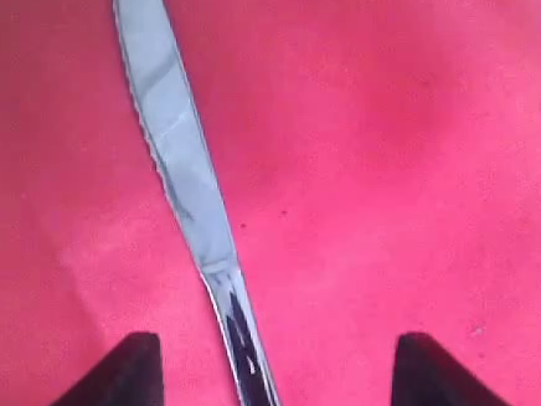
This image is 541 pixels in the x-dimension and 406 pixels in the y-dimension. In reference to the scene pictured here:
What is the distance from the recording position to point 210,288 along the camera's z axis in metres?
0.16

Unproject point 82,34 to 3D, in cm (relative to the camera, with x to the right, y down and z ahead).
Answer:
(-5.4, -4.8, 17.7)

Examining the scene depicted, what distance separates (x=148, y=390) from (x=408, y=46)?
0.11 metres

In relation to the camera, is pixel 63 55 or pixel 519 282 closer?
pixel 519 282

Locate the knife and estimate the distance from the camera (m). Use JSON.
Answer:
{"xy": [192, 194], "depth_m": 0.167}

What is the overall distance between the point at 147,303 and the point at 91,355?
20 millimetres

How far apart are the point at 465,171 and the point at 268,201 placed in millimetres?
53

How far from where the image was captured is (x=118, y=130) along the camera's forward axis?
17.2cm

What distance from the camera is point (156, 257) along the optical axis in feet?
0.55

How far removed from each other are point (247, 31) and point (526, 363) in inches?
4.48

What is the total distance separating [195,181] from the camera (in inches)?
6.58

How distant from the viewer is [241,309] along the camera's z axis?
0.16 m

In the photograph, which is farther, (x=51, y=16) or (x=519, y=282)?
(x=51, y=16)

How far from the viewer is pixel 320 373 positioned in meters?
0.16

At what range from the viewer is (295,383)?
0.519 ft

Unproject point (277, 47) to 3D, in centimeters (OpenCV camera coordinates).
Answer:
(0.2, -4.3, 16.9)

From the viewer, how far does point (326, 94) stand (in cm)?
16.6
